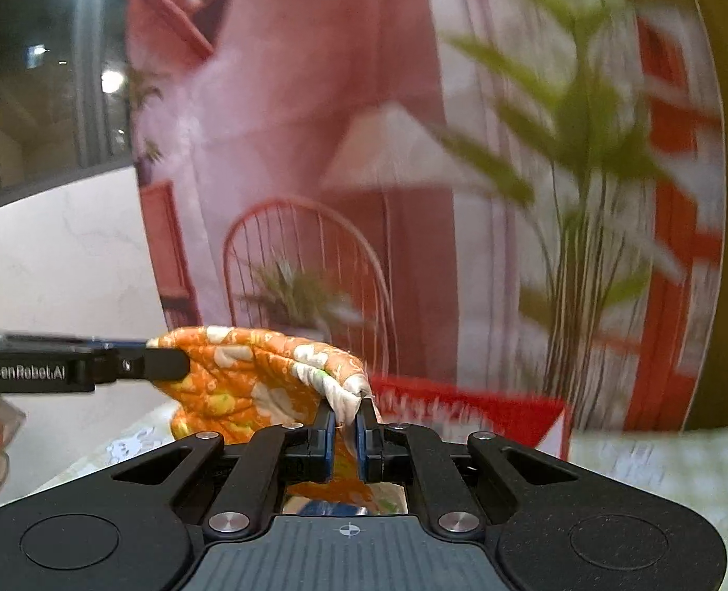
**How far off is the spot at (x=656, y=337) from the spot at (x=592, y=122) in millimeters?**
299 millimeters

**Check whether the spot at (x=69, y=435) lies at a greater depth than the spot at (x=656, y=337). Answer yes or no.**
yes

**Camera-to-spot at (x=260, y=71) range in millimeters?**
626 millimeters

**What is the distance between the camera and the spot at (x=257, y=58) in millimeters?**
621 millimeters

